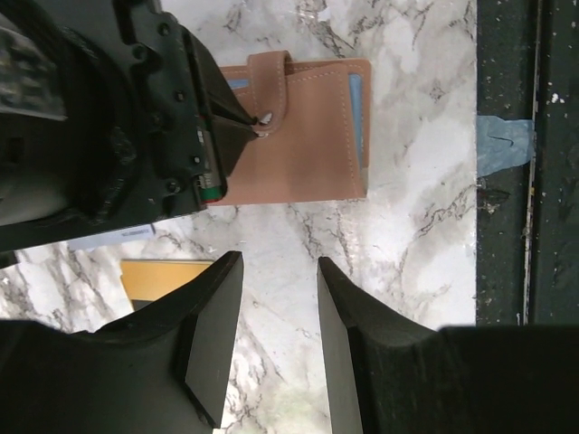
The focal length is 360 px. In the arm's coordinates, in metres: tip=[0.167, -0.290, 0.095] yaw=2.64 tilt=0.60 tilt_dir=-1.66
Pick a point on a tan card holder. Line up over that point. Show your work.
Tan card holder: pixel (302, 158)
Where the gripper would land: (316, 209)
Gap right in the picture ≈ -0.006 m
Gap up in the picture ≈ 0.033 m
Picture right, in the arm's axes = (cos(yaw), sin(yaw)) = (cos(2.64), sin(2.64)) = (-0.877, 0.481)
Picture up, in the arm's axes = (-sin(yaw), cos(yaw)) = (-0.481, -0.877)
Move = gap right * picture right + gap up * picture up = -0.006 * (-0.877, 0.481) + 0.033 * (-0.481, -0.877) = (-0.011, -0.032) m
New position = tip + move = (0.167, -0.290) + (-0.011, -0.032) = (0.156, -0.322) m
Distance to move = sqrt((-0.011)^2 + (-0.032)^2) = 0.034 m
Lined up before the move (within 0.02 m)? 0.034 >= 0.02, so no
